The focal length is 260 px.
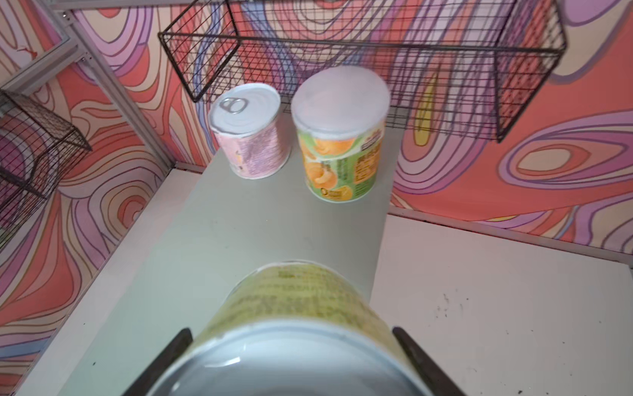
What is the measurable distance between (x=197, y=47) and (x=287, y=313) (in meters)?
0.58

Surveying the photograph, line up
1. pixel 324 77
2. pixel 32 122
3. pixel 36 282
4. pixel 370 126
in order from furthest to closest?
pixel 36 282 → pixel 32 122 → pixel 324 77 → pixel 370 126

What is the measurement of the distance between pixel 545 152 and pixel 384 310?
37.7 centimetres

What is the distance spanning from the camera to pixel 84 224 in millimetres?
615

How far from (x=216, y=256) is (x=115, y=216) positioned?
0.69 m

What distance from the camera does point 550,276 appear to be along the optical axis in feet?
1.81

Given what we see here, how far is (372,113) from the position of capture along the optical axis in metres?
0.19

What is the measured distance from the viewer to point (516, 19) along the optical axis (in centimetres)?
33.5

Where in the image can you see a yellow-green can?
[305,297]

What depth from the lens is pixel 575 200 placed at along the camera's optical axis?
526mm

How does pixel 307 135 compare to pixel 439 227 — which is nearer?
pixel 307 135

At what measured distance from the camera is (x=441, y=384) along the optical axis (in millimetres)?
70

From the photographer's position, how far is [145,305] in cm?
21.1

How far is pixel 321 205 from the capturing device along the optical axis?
0.25m

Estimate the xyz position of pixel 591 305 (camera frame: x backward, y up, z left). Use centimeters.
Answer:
(-52.1, -18.0, -48.7)

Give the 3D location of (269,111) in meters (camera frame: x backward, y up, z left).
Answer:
(-0.244, 0.079, 0.047)

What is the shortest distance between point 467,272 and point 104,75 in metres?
0.94

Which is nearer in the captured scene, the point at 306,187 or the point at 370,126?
the point at 370,126
